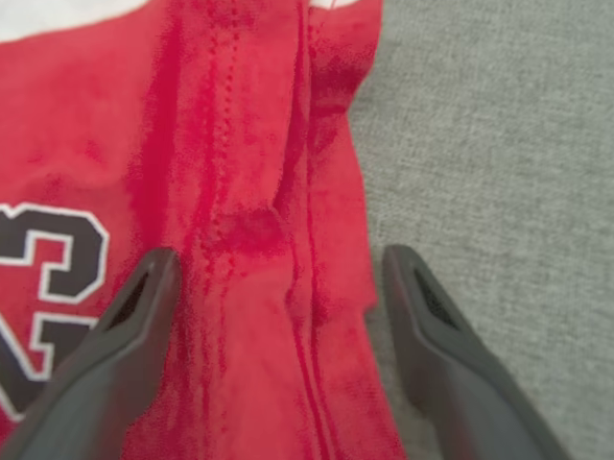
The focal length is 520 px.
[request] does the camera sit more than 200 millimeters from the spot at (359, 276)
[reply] No
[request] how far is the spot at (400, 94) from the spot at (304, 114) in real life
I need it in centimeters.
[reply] ~2.8 centimeters
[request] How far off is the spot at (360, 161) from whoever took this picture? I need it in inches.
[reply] ~4.4 inches
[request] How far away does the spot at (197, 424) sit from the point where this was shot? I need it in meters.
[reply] ~0.081 meters
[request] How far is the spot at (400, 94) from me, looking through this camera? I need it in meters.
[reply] ~0.122 meters
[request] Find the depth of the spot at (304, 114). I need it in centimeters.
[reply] ~10.7 centimeters
